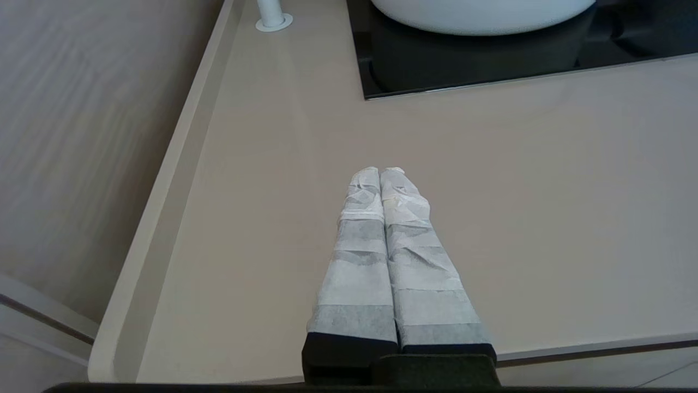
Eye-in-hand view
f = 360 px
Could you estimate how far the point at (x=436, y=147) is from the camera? Around 33.0 cm.
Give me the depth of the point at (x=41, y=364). Around 24.2 cm.
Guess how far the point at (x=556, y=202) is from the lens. Around 28.1 cm.
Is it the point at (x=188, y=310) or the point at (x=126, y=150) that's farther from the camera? The point at (x=126, y=150).
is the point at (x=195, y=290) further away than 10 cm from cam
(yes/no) Yes.
